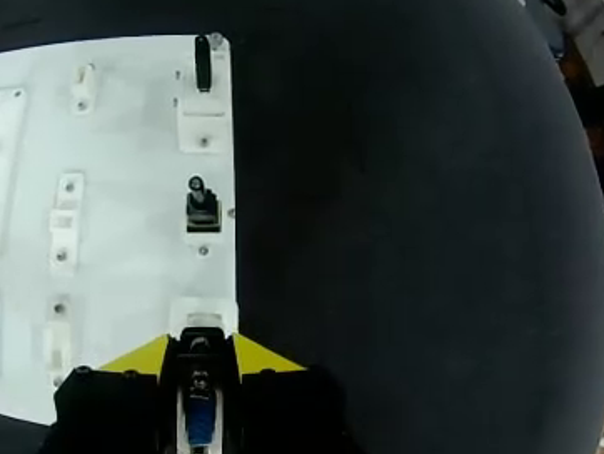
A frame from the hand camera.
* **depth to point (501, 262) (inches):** 9.4
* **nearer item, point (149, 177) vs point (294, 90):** point (149, 177)
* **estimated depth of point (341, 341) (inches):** 7.6
